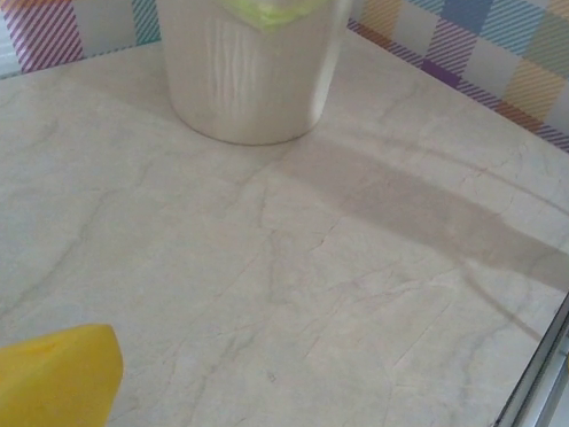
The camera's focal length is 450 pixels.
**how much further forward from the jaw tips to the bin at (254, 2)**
40.6 cm.

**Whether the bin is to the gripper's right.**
No.

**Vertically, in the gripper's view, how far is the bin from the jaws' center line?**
Up: 3.3 cm.

